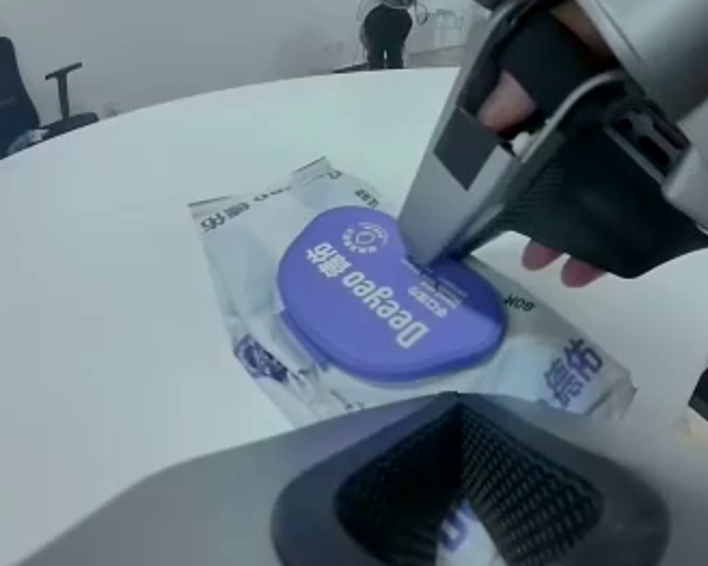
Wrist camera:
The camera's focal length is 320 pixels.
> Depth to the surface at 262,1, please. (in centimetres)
218.6cm
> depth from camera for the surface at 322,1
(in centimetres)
261.0cm
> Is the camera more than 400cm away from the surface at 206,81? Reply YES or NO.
NO
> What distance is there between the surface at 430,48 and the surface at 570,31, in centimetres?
478.9cm
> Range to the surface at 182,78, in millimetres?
2104mm
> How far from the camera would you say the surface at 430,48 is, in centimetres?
365.3cm
